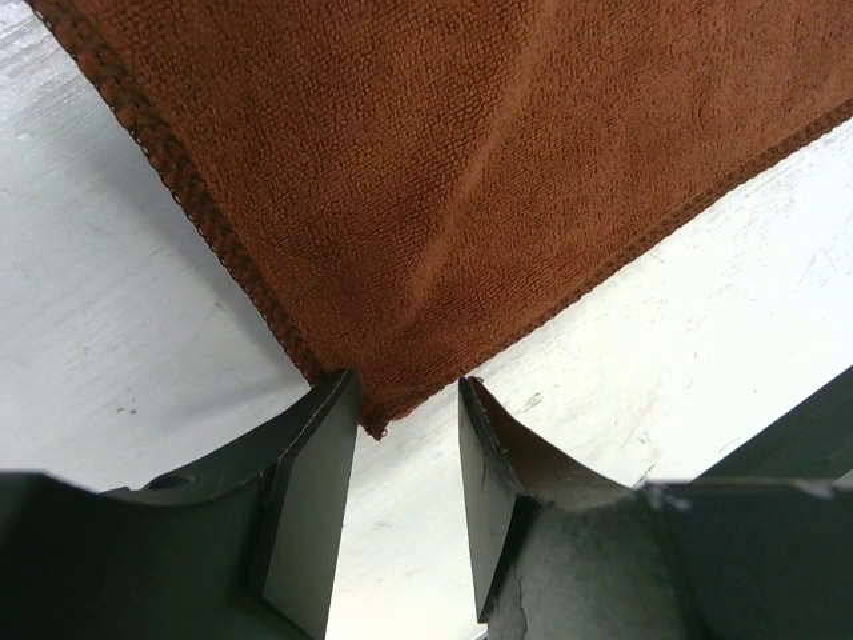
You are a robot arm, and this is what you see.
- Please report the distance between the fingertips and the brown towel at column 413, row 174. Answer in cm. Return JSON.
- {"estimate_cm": 5.8}
